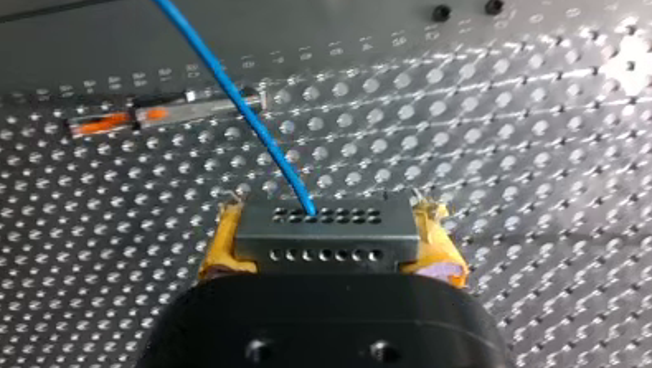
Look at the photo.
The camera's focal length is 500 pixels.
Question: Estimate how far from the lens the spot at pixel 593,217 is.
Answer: Its depth is about 33.4 cm.

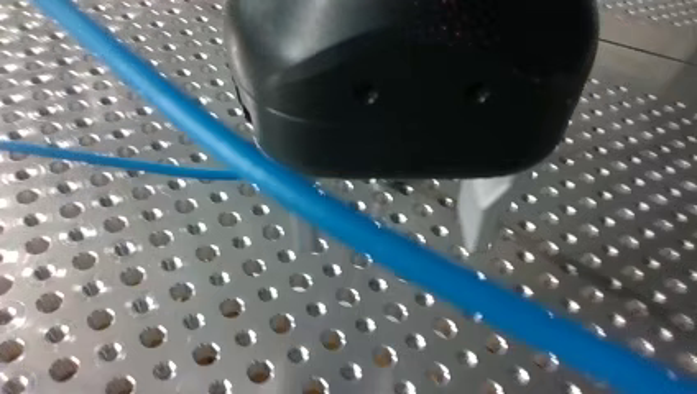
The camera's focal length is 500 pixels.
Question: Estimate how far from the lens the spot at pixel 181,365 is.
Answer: Its depth is about 17.0 cm.

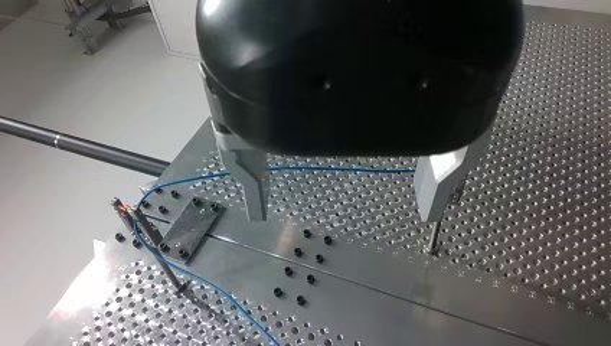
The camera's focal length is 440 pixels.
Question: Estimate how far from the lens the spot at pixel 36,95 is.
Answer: Its depth is about 200.6 cm.

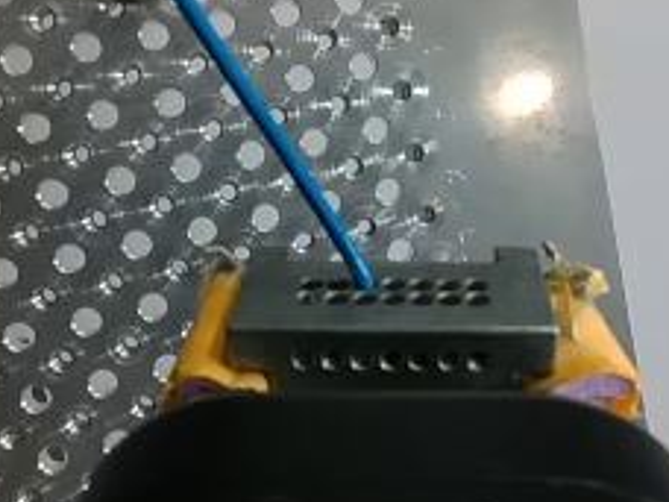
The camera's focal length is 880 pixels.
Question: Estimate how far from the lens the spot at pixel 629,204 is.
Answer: Its depth is about 32.2 cm.

